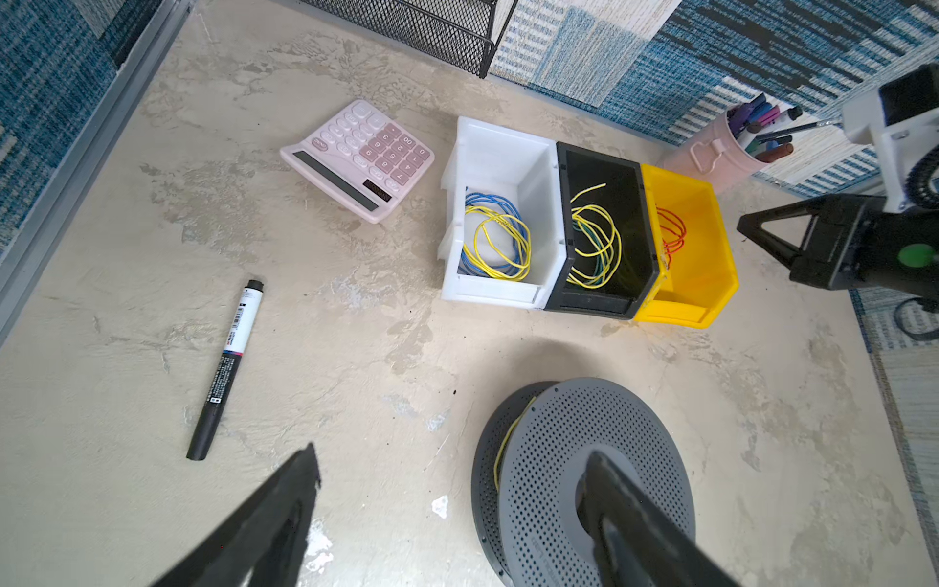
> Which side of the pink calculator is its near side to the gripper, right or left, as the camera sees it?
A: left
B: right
B
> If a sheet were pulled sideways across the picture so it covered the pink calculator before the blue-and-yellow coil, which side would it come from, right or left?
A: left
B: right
A
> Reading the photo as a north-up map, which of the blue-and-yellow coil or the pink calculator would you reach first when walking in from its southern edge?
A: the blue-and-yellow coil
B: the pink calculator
A
